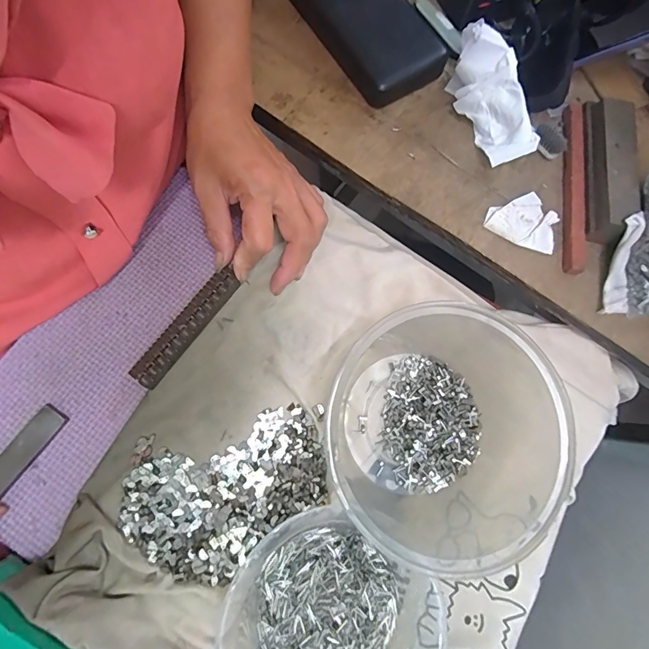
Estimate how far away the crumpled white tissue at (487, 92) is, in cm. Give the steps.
Endpoints: (466, 26), (510, 161)
True size ≈ 10.9 cm
Apparent size = √((510 - 466)² + (161 - 26)²) = 142 px
Focal length ≈ 410 px
Depth = focal length × true size / apparent size = 410 × 10.9 / 142 = 31.5 cm
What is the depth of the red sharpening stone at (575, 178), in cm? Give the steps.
Endpoints: (574, 101), (574, 275)
True size ≈ 13.7 cm
Apparent size = 275 - 101 = 174 px
Depth = focal length × true size / apparent size = 410 × 13.7 / 174 = 32.3 cm
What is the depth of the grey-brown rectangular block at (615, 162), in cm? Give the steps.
Endpoints: (610, 98), (613, 242)
True size ≈ 11.1 cm
Apparent size = √((613 - 610)² + (242 - 98)²) = 144 px
Depth = focal length × true size / apparent size = 410 × 11.1 / 144 = 31.6 cm
